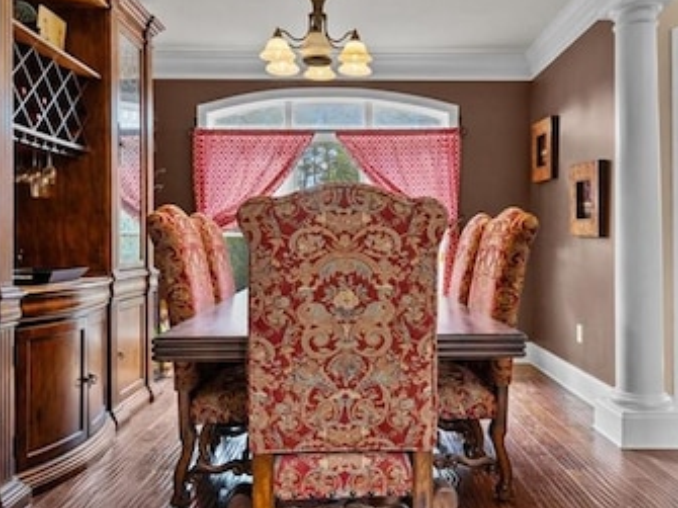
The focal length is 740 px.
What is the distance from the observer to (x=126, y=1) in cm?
434

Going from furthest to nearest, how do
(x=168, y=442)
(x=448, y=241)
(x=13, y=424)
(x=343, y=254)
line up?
(x=448, y=241) > (x=168, y=442) > (x=13, y=424) > (x=343, y=254)

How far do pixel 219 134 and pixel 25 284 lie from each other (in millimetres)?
3184

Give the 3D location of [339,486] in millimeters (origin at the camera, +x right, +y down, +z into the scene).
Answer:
(3, 633, 2015)

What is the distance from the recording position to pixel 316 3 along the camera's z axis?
143 inches

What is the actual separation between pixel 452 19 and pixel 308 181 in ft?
6.21

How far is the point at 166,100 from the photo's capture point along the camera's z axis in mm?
6265

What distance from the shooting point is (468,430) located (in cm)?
325

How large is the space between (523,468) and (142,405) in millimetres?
2430

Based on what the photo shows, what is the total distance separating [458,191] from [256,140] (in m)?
1.76

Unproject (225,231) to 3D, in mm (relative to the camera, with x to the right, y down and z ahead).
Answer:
(-950, -190, 6294)

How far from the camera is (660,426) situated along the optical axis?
368 centimetres

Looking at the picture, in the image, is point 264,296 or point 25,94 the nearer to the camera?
point 264,296

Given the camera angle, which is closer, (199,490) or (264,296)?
(264,296)

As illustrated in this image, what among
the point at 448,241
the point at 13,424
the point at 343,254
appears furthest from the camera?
the point at 448,241

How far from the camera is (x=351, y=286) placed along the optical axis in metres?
1.91

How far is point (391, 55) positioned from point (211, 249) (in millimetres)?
2943

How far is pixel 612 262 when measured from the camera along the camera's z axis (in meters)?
4.26

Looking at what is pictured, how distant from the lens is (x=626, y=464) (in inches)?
134

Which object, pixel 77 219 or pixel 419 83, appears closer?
pixel 77 219

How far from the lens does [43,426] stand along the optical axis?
10.6 ft

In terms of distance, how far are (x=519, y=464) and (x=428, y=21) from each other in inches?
126

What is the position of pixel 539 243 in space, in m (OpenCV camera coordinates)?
(1.65, -0.08, 5.98)
